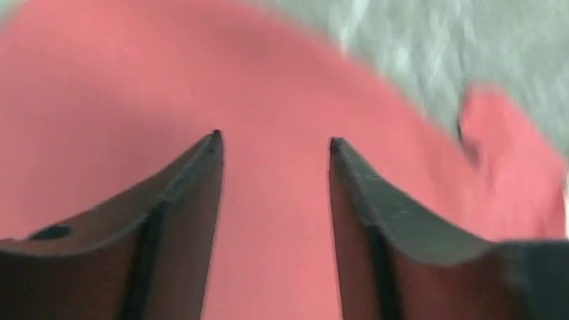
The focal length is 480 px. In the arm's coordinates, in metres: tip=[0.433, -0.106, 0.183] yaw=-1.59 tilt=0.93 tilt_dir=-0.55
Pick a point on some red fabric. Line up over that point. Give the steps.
Red fabric: at (127, 58)
Spot straight below the gripper: (128, 90)
Offset right in the picture ≈ 0.000 m
Offset up in the picture ≈ 0.019 m
Picture right, in the arm's axes = (cos(yaw), sin(yaw)) = (cos(-1.59), sin(-1.59)) = (-0.019, -1.000)
Picture up, in the arm's axes = (-sin(yaw), cos(yaw)) = (1.000, -0.019)
Move = offset right × picture right + offset up × picture up = 0.000 × (-0.019, -1.000) + 0.019 × (1.000, -0.019) = (0.019, 0.000) m
Target = tip + move = (0.433, -0.106) + (0.019, 0.000) = (0.452, -0.106) m
Length of the move = √(0.019² + 0.000²) = 0.019 m
Already lined up (within 0.02 m)? 0.019 < 0.02, so yes
